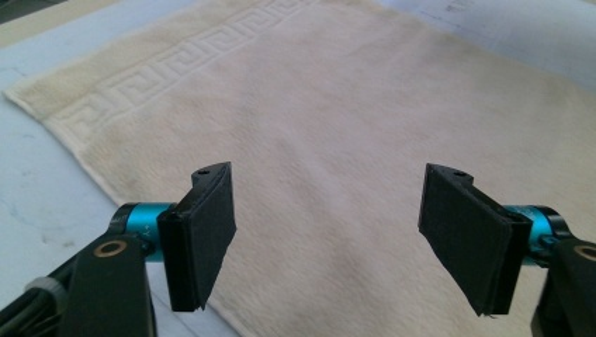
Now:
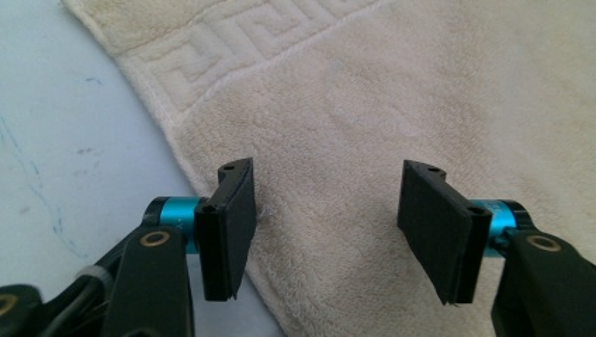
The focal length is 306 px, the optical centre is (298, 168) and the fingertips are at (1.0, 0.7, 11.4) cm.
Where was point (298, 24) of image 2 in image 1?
[157, 83]
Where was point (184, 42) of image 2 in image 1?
[85, 105]
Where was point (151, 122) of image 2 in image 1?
[66, 152]
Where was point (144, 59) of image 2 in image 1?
[59, 119]
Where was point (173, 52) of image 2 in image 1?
[78, 112]
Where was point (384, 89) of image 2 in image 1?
[205, 109]
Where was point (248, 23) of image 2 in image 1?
[124, 87]
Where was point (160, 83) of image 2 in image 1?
[70, 130]
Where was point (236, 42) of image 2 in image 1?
[117, 100]
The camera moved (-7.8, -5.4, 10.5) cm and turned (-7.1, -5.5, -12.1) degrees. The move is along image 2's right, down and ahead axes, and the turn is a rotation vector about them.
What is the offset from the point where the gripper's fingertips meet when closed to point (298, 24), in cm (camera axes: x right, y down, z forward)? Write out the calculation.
Match in image 1: (157, 83)
Lens distortion: small
With the camera's turn undone = (157, 83) rotated by (7.1, 5.5, 12.1) degrees = (210, 19)
Disparity in x = 210 − 298 = -88 px
Pixels from centre = 210 − 298 = -88 px
Depth = (focal length × move right − pixels from centre × move ahead) / disparity = (306 × (-7.8) − (-88) × 10.5) / (-88) = (-2386.8 − (-924)) / (-88) = -1462.8 / (-88) = 16.6 cm
Right of the camera = (x − centre x) × depth / focal length = (298 − 298) × 16.6 / 306 = 0.0 cm
Down from the camera = (y − centre y) × depth / focal length = (24 − 168) × 16.6 / 306 = -7.8 cm
Offset = (right, down, depth) − fingertips = (0.0, -7.8, 16.6) − (1.0, 0.7, 11.4) = (-1.0, -8.5, 5.2) cm
Between the fingers? no
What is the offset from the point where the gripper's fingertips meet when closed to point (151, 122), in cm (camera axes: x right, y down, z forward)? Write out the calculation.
Match in image 1: (66, 152)
Lens distortion: small
With the camera's turn undone = (66, 152) rotated by (7.1, 5.5, 12.1) degrees = (116, 72)
Disparity in y = 72 − 122 = -50 px
Pixels from centre = 72 − 168 = -96 px
Depth = (focal length × move down − pixels from centre × move ahead) / disparity = (306 × (-5.4) − (-96) × 10.5) / (-50) = (-1652.4 − (-1008)) / (-50) = -644.4 / (-50) = 12.9 cm
Right of the camera = (x − centre x) × depth / focal length = (151 − 298) × 12.9 / 306 = -6.2 cm
Down from the camera = (y − centre y) × depth / focal length = (122 − 168) × 12.9 / 306 = -1.9 cm
Offset = (right, down, depth) − fingertips = (-6.2, -1.9, 12.9) − (1.0, 0.7, 11.4) = (-7.2, -2.6, 1.5) cm
Between the fingers? no
